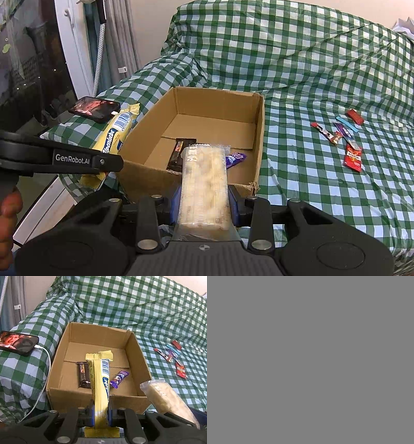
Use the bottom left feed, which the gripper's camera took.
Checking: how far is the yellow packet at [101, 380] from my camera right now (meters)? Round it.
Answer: about 0.15 meters
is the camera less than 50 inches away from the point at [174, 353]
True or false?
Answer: true
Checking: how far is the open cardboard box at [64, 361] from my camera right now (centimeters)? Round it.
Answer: about 47 centimeters
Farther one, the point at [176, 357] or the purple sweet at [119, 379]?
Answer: the point at [176, 357]
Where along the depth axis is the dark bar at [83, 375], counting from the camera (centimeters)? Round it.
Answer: about 42 centimeters
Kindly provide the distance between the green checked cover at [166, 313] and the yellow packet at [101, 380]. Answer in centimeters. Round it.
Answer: about 82 centimeters
